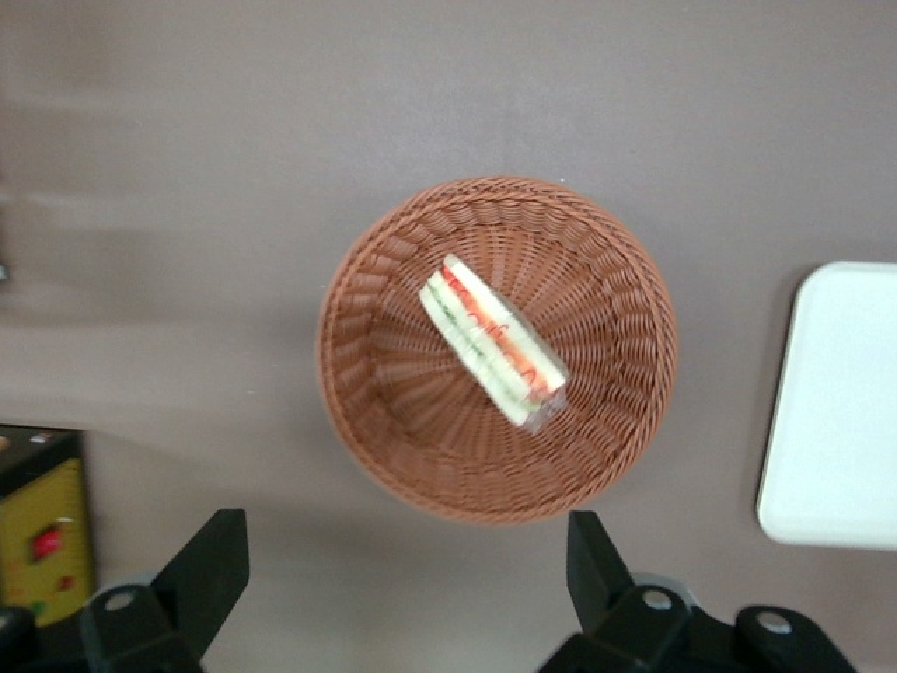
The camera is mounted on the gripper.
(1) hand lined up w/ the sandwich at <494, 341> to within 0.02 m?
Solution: No
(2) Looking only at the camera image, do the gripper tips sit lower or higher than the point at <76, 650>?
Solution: Higher
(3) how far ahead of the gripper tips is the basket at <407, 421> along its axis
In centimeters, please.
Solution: Approx. 33.3 cm
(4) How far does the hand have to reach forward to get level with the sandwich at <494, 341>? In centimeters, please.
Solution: Approx. 24.2 cm
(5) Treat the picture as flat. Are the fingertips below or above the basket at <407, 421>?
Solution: Below
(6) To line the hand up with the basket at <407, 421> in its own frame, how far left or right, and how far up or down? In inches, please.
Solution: Left 1.1 in; down 3.0 in
